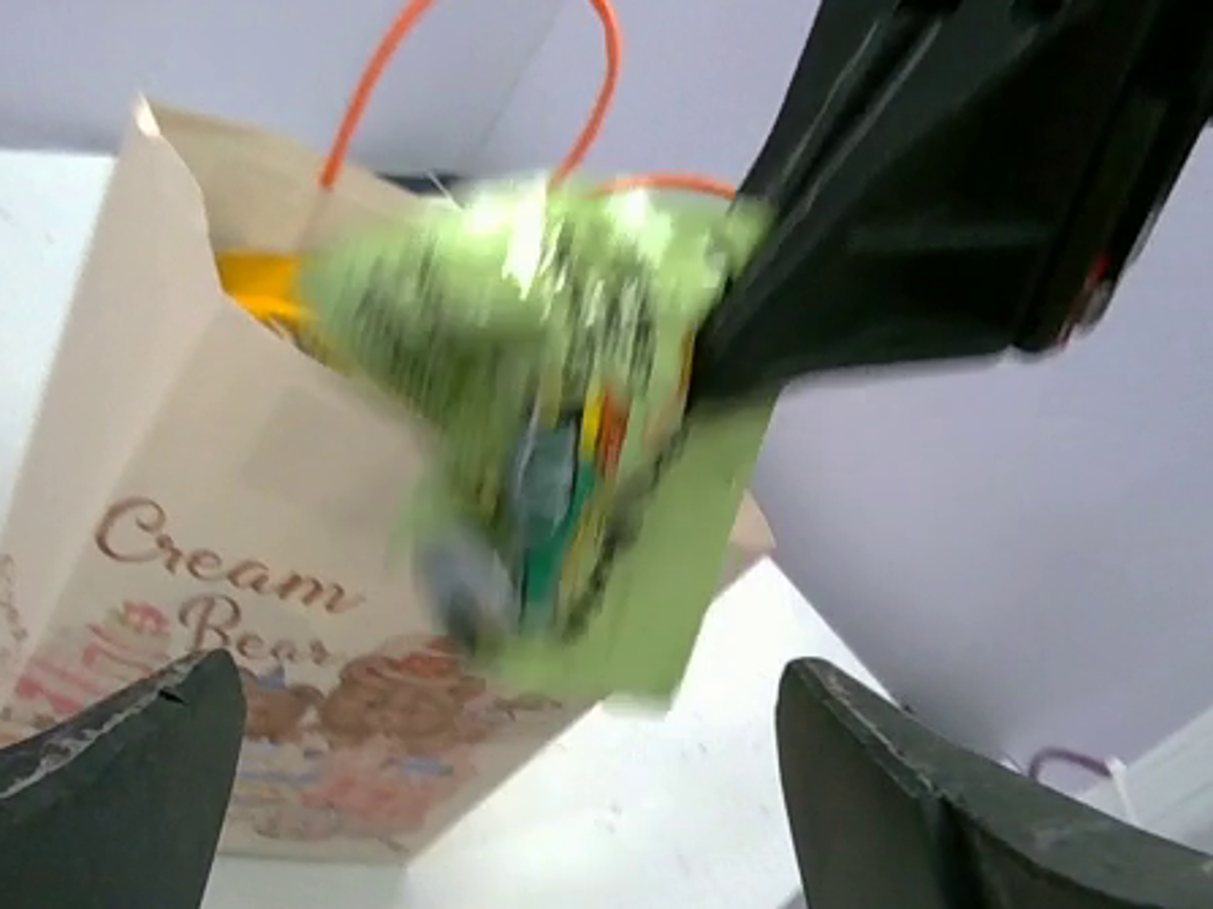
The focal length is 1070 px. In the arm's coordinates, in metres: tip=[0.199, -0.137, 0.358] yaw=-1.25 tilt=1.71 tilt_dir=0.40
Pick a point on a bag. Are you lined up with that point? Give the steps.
Bag: at (215, 487)
Spot straight below the gripper: below the picture
Gap right in the picture ≈ -0.038 m
Gap up in the picture ≈ 0.141 m
Picture right, in the arm's axes = (cos(yaw), sin(yaw)) = (cos(-1.25), sin(-1.25)) = (0.315, -0.949)
Picture up, in the arm's axes = (-sin(yaw), cos(yaw)) = (0.949, 0.315)
Move = gap right * picture right + gap up * picture up = -0.038 * (0.315, -0.949) + 0.141 * (0.949, 0.315) = (0.122, 0.080) m
Goal = tip + move = (0.199, -0.137) + (0.122, 0.080) = (0.321, -0.057) m
Distance to move = sqrt(0.122^2 + 0.080^2) = 0.146 m
Lined up (within 0.02 m)? 0.146 >= 0.02, so no
